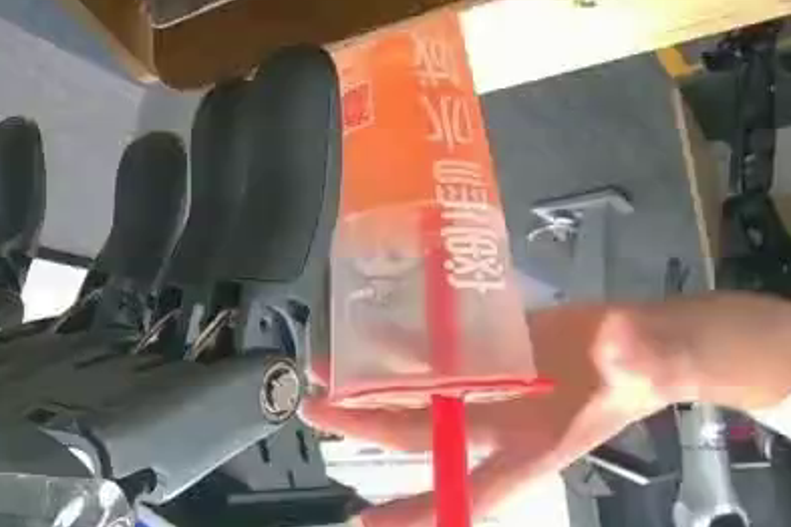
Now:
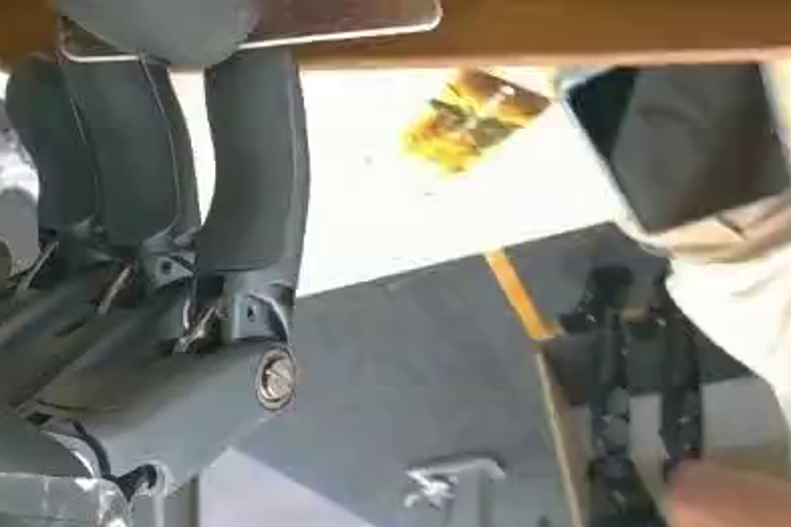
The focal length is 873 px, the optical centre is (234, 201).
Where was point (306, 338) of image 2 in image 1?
hidden
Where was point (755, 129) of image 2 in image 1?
out of view
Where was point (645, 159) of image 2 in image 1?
out of view
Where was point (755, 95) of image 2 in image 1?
out of view
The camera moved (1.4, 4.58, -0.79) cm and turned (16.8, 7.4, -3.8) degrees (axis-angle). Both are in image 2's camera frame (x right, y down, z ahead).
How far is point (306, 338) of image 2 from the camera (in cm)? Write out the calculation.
In image 1: hidden, so can't triangulate
Depth by eye ~ 235.9 cm
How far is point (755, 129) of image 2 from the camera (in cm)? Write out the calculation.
In image 1: out of view, so can't triangulate
Depth by eye ~ 39.5 cm
